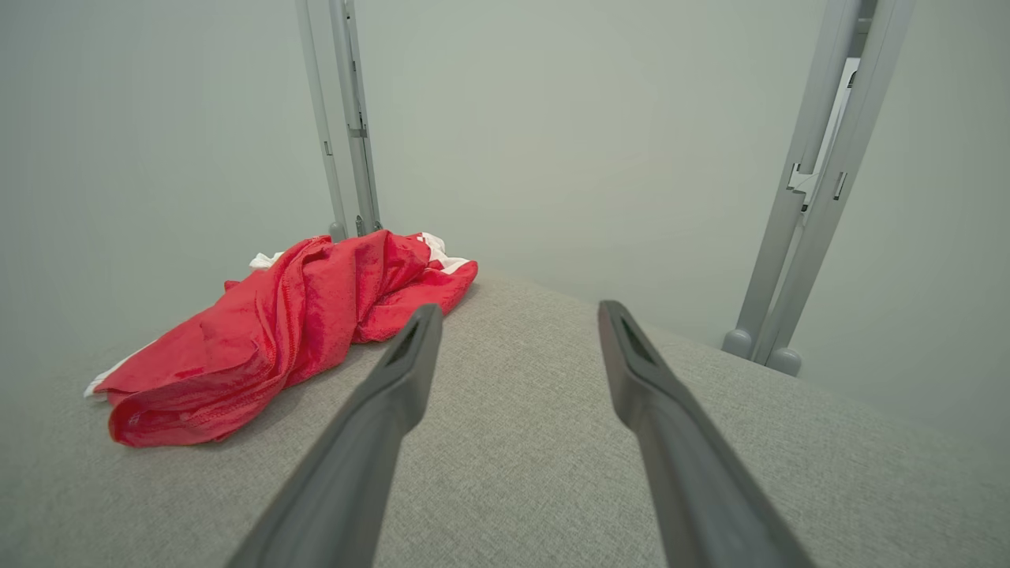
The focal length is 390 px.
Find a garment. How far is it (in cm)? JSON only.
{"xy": [291, 324], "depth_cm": 30.2}
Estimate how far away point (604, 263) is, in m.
0.750
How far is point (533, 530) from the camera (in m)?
0.198
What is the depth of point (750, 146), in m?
0.541
